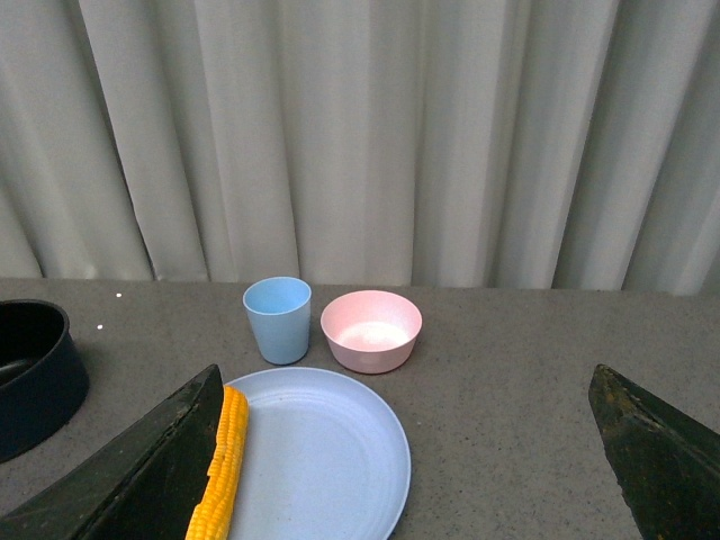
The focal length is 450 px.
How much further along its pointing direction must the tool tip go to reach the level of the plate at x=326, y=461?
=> 19.3 cm
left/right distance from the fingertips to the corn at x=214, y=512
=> Left by 11.6 cm
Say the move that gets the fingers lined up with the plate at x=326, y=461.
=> Left by 4.0 cm, then down by 28.3 cm
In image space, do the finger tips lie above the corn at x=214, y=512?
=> Yes
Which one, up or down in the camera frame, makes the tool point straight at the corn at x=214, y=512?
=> Down
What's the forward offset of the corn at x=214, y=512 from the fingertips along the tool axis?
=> 12.0 cm
